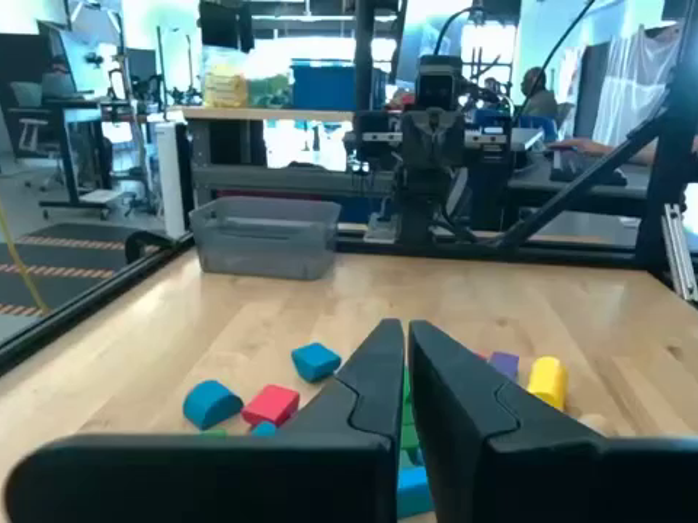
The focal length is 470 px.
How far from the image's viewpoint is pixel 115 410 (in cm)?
38.0

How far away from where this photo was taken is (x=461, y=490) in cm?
7.0

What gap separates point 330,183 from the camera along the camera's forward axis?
2323 millimetres

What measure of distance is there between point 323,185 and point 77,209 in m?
3.022

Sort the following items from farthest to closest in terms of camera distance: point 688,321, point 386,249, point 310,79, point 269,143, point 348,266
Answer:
1. point 269,143
2. point 310,79
3. point 386,249
4. point 348,266
5. point 688,321

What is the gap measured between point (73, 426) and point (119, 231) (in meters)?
3.684

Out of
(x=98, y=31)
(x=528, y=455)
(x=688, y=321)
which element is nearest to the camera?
(x=528, y=455)

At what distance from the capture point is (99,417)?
370 millimetres

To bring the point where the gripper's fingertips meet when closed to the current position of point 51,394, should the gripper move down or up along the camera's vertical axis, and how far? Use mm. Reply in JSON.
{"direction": "down", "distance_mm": 92}

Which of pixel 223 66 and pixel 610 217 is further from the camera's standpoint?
pixel 223 66

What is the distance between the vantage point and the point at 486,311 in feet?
1.857

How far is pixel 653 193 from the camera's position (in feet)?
2.248

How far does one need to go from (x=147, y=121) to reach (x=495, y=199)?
13.442 ft

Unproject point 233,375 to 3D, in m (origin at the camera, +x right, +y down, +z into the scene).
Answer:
(-0.105, 0.104, 0.429)

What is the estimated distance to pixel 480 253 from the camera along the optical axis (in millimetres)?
744

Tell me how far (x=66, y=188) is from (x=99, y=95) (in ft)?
3.350

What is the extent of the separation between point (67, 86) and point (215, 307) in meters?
4.307

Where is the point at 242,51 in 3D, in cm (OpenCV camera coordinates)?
(-52.7, -103.9, 234.6)

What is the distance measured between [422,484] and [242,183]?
2289 mm

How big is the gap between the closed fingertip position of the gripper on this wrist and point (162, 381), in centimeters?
36.7

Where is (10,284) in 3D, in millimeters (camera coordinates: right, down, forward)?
(-1961, 131, 2758)

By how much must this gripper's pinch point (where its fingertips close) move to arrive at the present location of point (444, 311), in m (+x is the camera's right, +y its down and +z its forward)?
(0.102, 0.040, 0.455)

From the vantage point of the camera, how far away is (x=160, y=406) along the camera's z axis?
15.13 inches

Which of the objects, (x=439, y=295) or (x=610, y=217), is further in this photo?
(x=610, y=217)

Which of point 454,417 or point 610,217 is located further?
point 610,217

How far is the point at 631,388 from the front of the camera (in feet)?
1.361

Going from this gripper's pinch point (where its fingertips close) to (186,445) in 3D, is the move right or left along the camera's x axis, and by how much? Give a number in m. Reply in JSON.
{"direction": "left", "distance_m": 0.025}
